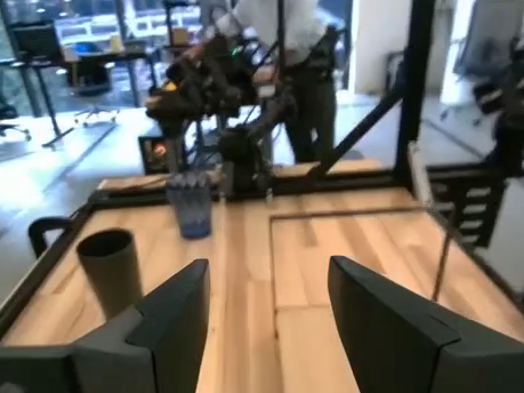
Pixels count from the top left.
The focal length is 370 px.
- With scissors working up from the picture's bottom, which of the faceted blue translucent plastic cup located at (187, 184) or the black cup located at (117, 290) do they reach first?
- the black cup
- Which wording, farther from or closer to, turns 'the faceted blue translucent plastic cup located at (187, 184) is ___ the lens than the black cup located at (117, 290)' into a correct statement?
- farther from
- With two side-by-side cameras at this spot, which would have the smaller pixel offset between views: the black cup located at (117, 290) or the faceted blue translucent plastic cup located at (187, 184)?
- the faceted blue translucent plastic cup
